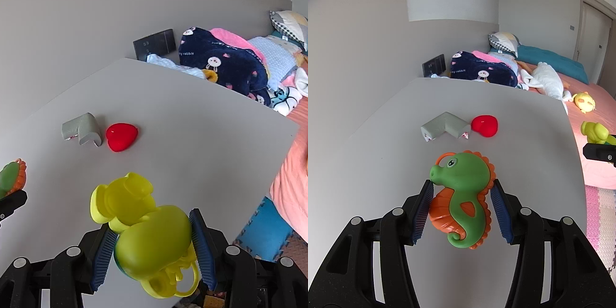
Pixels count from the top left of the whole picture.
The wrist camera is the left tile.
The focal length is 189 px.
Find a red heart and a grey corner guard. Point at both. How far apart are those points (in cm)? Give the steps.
Red heart: at (122, 137), depth ≈ 25.5 cm
Grey corner guard: at (82, 129), depth ≈ 26.7 cm
Gap in the image plane ≈ 6.7 cm
Depth gap = 26.7 − 25.5 = 1.2 cm
Straight-line distance = √(gap in the image plane² + depth gap²) = √(6.7² + 1.2²) = 6.8 cm
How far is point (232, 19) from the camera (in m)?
0.697
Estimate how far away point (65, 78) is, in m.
0.416
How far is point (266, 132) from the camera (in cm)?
24.7
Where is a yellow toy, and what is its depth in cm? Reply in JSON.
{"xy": [141, 223], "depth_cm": 9.8}
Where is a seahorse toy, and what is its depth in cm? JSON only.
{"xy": [9, 177], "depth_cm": 15.6}
